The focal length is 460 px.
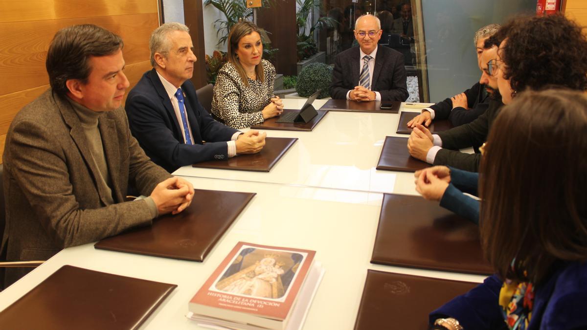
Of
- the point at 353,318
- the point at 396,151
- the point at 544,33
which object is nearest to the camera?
the point at 353,318

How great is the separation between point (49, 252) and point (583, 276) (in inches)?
59.6

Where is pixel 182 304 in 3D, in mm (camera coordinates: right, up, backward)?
(-262, -330, -1098)

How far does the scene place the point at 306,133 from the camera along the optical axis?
2.59 m

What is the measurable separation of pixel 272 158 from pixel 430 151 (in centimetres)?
70

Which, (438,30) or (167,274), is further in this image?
(438,30)

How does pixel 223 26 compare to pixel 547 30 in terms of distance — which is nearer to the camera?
pixel 547 30

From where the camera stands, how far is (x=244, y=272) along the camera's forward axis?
44.5 inches

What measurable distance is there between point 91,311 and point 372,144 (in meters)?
1.63

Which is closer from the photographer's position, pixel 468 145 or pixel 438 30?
pixel 468 145

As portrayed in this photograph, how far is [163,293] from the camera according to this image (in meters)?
1.11

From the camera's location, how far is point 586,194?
69cm

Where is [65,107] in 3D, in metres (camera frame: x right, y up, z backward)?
(-0.75, 0.19, -1.54)

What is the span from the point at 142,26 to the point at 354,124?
2.17 m

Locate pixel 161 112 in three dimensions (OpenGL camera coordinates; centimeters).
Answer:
(-65, 26, -227)

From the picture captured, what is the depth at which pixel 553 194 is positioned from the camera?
0.69m

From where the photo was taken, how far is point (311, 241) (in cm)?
138

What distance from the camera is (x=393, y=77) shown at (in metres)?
3.82

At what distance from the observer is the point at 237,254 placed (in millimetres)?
1224

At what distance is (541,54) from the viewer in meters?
1.46

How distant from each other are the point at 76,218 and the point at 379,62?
295 cm

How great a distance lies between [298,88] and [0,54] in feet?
10.3

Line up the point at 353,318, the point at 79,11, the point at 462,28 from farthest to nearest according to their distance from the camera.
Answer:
the point at 462,28 → the point at 79,11 → the point at 353,318
